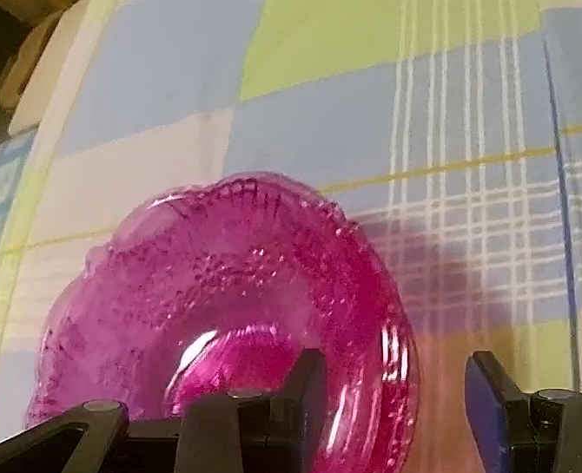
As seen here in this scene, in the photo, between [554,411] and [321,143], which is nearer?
[554,411]

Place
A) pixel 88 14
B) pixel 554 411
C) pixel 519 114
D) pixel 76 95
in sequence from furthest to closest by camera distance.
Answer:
pixel 88 14 > pixel 76 95 > pixel 519 114 > pixel 554 411

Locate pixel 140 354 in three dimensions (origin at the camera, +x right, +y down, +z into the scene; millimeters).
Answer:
(-71, 55, 295)

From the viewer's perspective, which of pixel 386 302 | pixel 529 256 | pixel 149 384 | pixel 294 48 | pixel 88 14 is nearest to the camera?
pixel 386 302

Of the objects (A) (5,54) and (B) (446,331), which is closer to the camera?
(B) (446,331)

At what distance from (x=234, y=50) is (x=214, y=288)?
18.0cm

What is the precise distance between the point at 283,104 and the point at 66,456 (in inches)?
11.34

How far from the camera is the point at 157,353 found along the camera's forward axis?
295 mm

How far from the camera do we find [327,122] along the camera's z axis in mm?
328

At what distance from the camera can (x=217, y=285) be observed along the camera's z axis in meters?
0.28

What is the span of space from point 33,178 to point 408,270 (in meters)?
0.33

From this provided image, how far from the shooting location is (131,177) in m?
0.40

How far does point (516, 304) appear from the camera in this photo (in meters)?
0.23

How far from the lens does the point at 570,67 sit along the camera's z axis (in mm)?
258

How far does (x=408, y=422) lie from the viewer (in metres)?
0.19

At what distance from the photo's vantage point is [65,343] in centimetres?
29.1

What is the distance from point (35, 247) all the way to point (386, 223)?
0.868ft

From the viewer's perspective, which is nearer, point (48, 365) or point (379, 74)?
point (48, 365)

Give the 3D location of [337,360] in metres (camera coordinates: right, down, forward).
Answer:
(0.015, 0.042, 0.219)

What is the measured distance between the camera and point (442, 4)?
31.9cm

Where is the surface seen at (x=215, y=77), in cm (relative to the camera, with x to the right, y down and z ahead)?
(-4.8, -9.8, 39.7)

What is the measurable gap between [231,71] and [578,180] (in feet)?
0.76

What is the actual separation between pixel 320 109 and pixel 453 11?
0.285ft
